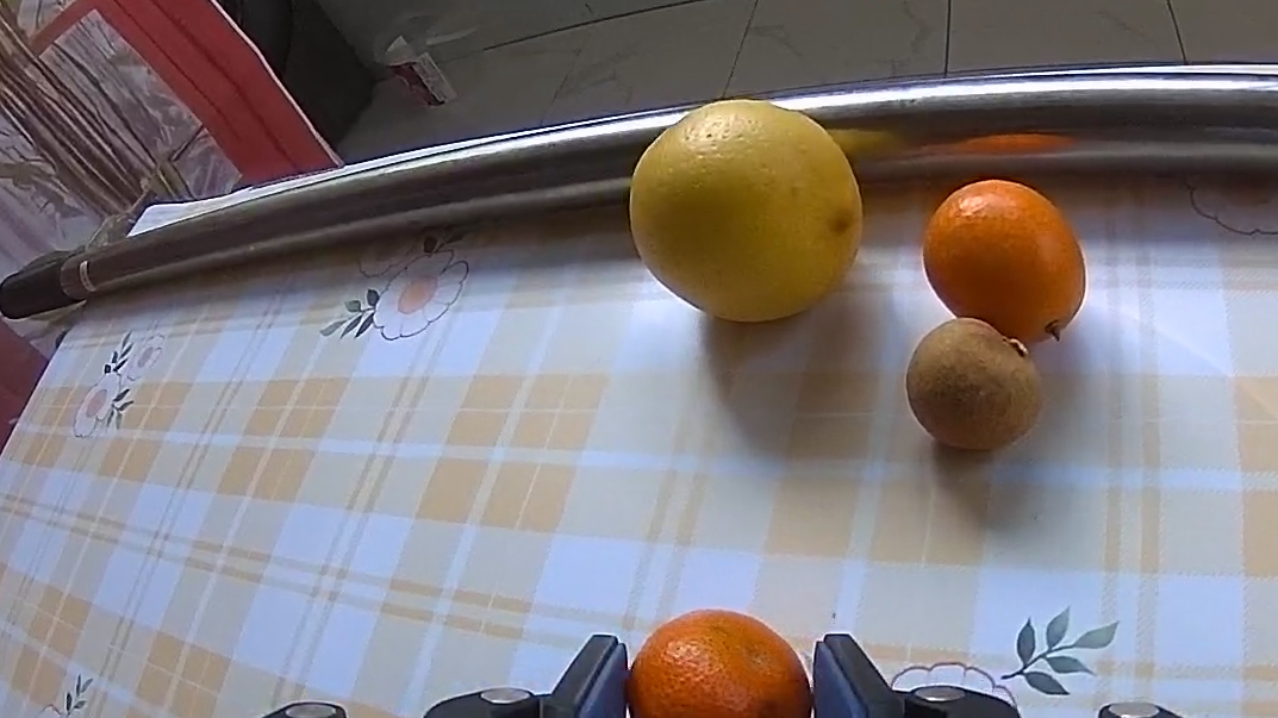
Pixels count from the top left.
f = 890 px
Towing the metal pole at (x=1192, y=98) and the small orange at (x=717, y=700) away from the lens together, is the small orange at (x=717, y=700) the trailing one?
Answer:
Yes
Is the horizontal gap from the metal pole at (x=1192, y=98) to the left edge bigger than half the image width?
Answer:
Yes
If this photo were rotated 90 degrees counterclockwise, would the metal pole at (x=1192, y=98) end up above or below the small brown fruit at (x=972, y=385)?
Answer:
Above
Hauling the lemon at (x=745, y=211) over to the small brown fruit at (x=972, y=385), which side of the lemon at (x=745, y=211) is the trailing side, right or left?
Answer:
Left
